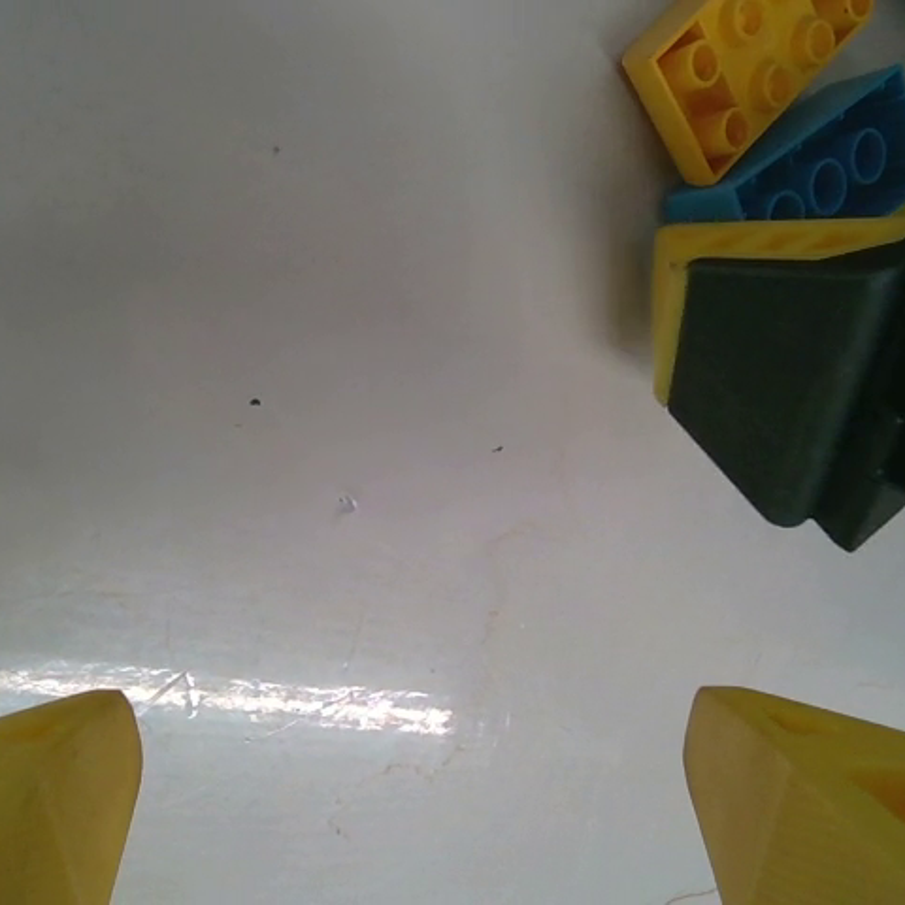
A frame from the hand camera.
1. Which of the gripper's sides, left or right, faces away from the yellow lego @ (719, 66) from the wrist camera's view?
Left.
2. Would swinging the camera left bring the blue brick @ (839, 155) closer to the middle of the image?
No.
